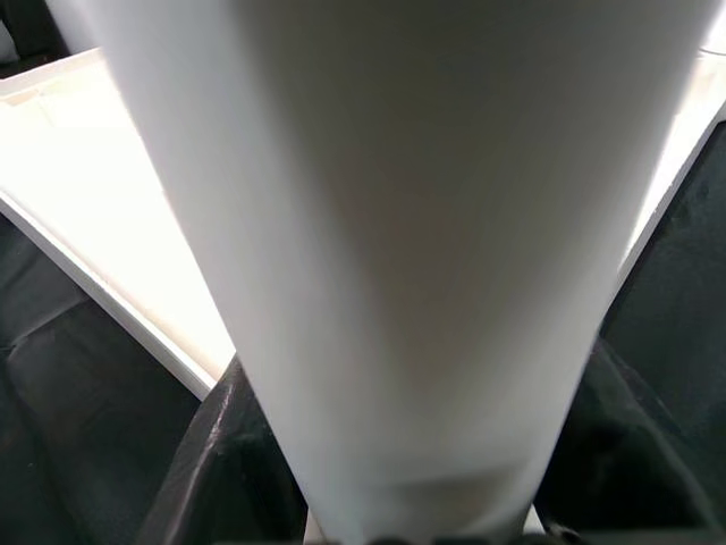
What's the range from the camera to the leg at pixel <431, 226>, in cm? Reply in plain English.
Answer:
The estimated depth of the leg at pixel <431, 226> from the camera is 4.6 cm.
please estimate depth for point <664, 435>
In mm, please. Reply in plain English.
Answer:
Along the camera's viewing axis, point <664, 435> is 59 mm out.
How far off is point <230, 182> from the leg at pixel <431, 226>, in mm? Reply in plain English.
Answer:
Straight-line distance, the leg at pixel <431, 226> to point <230, 182>: 21 mm.
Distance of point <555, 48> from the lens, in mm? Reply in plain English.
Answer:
Measured from the camera, point <555, 48> is 39 mm away.
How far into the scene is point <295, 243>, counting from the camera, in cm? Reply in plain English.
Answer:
From where the picture was taken, point <295, 243> is about 4.9 cm away.
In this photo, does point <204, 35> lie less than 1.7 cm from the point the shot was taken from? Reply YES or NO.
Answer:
NO
